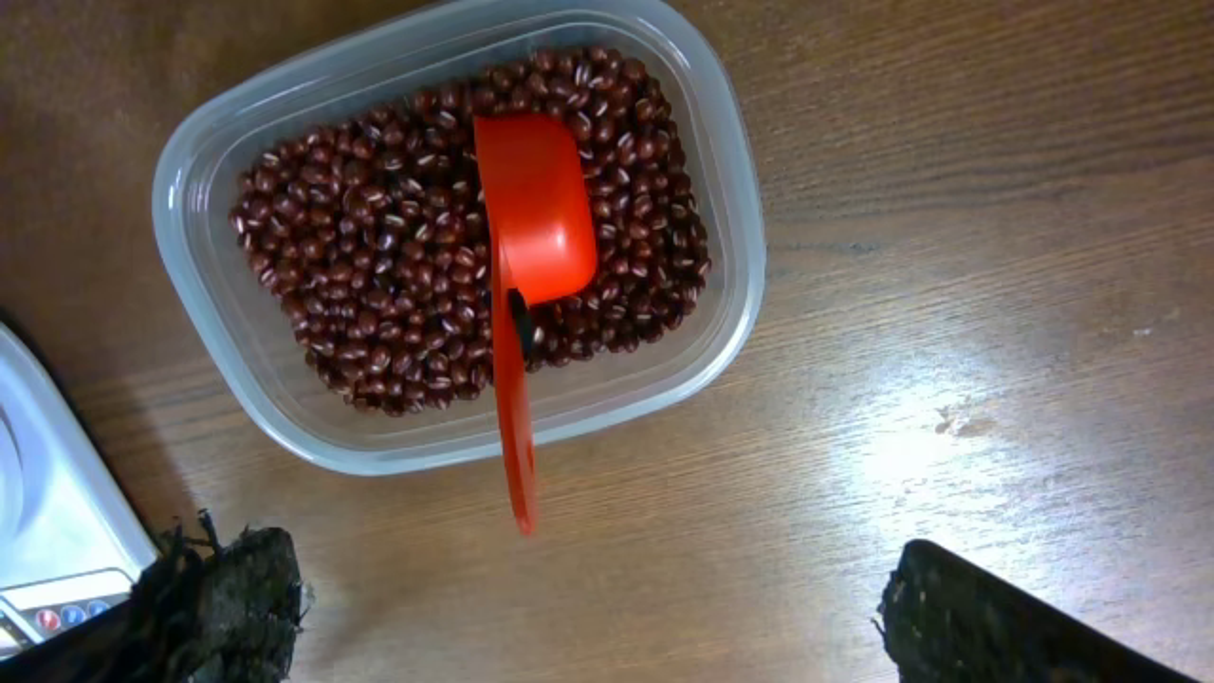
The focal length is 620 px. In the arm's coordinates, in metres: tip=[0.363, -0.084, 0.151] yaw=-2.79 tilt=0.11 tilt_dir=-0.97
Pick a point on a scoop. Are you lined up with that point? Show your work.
Scoop: at (537, 205)
Going straight down, the gripper lands at: (612, 339)
Offset right in the picture ≈ -0.020 m
Offset up in the picture ≈ 0.045 m
Picture right, in the arm's axes = (cos(yaw), sin(yaw)) = (cos(-2.79), sin(-2.79)) = (-0.939, -0.344)
Picture up, in the arm's axes = (-sin(yaw), cos(yaw)) = (0.344, -0.939)
Move = offset right · picture right + offset up · picture up = -0.020 · (-0.939, -0.344) + 0.045 · (0.344, -0.939) = (0.034, -0.035) m
Target = tip + move = (0.363, -0.084) + (0.034, -0.035) = (0.397, -0.119) m
Length of the move = √(0.034² + (-0.035)²) = 0.049 m
Lined up (within 0.02 m)? 0.049 ≥ 0.02, so no
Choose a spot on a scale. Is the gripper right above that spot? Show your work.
Scale: at (78, 551)
Going straight down, the gripper lands at: (612, 339)
Offset right in the picture ≈ -0.239 m
Offset up in the picture ≈ -0.114 m
Picture right, in the arm's axes = (cos(yaw), sin(yaw)) = (cos(-2.79), sin(-2.79)) = (-0.939, -0.344)
Picture up, in the arm's axes = (-sin(yaw), cos(yaw)) = (0.344, -0.939)
Move = offset right · picture right + offset up · picture up = -0.239 · (-0.939, -0.344) + (-0.114) · (0.344, -0.939) = (0.185, 0.189) m
Target = tip + move = (0.363, -0.084) + (0.185, 0.189) = (0.548, 0.105) m
Length of the move = √(0.185² + 0.189²) = 0.264 m
Lined up (within 0.02 m)? 0.264 ≥ 0.02, so no
